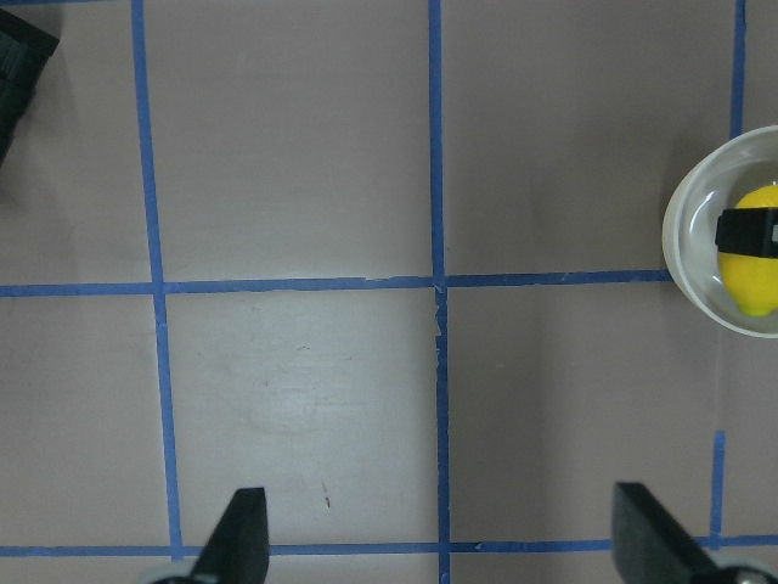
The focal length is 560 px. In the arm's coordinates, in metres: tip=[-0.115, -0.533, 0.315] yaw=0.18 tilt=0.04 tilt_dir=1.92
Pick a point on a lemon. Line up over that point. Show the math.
Lemon: pixel (749, 276)
Where the gripper would land: (412, 333)
Gap right in the image ≈ 0.251 m
Gap up in the image ≈ 0.047 m
Image right, in the arm's axes = (cos(yaw), sin(yaw)) = (cos(0.18), sin(0.18)) = (0.984, 0.179)
Image up, in the arm's axes = (-sin(yaw), cos(yaw)) = (-0.179, 0.984)
Move = gap right × image right + gap up × image up = 0.251 × (0.984, 0.179) + 0.047 × (-0.179, 0.984) = (0.239, 0.091) m
Goal = tip + move = (-0.115, -0.533) + (0.239, 0.091) = (0.124, -0.442) m
Length of the move = √(0.239² + 0.091²) = 0.256 m
Lined up before the move (within 0.02 m)? 0.256 ≥ 0.02, so no
